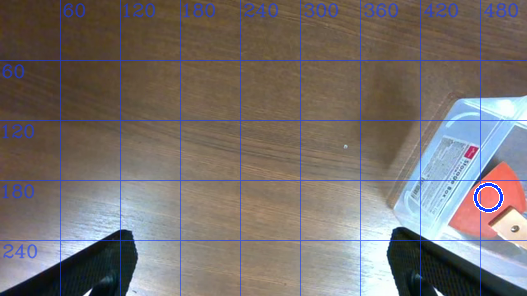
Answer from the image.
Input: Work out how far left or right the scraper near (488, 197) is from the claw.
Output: Roughly 273 millimeters to the right.
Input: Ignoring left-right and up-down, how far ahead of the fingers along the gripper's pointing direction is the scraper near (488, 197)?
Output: 194 millimeters more.
